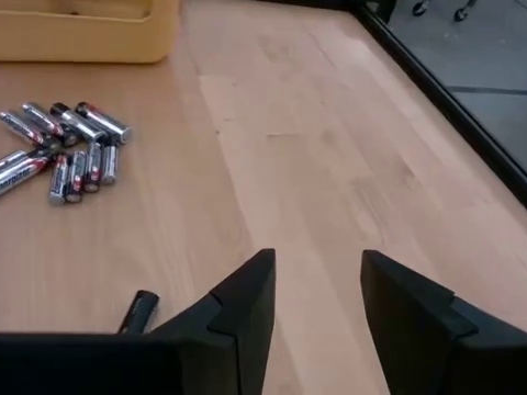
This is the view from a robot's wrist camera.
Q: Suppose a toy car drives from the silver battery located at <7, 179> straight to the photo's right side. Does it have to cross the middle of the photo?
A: yes
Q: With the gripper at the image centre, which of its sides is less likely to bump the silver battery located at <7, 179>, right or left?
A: right
